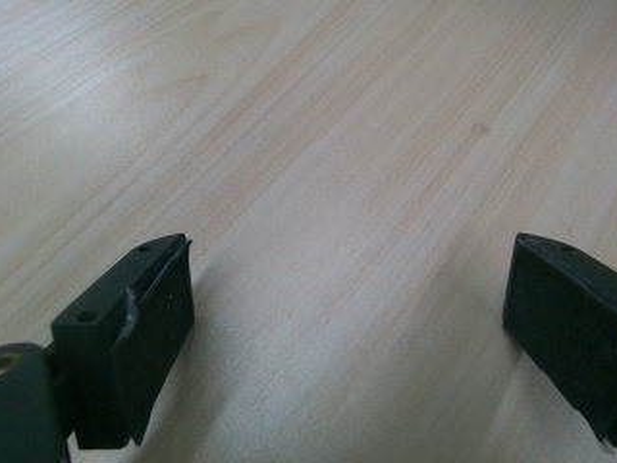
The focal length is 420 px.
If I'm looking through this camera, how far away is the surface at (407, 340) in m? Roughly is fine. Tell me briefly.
Depth: 0.10 m.
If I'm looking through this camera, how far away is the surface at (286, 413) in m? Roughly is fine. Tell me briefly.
Depth: 0.09 m.
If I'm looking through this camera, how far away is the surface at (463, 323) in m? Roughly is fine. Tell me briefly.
Depth: 0.10 m.
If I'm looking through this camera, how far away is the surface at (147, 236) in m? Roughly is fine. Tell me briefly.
Depth: 0.12 m.
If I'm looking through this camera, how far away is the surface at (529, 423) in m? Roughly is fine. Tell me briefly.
Depth: 0.09 m.
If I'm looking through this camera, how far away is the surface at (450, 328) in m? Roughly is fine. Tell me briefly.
Depth: 0.10 m.
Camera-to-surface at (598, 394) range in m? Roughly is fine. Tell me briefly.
Somewhere near 0.07 m.
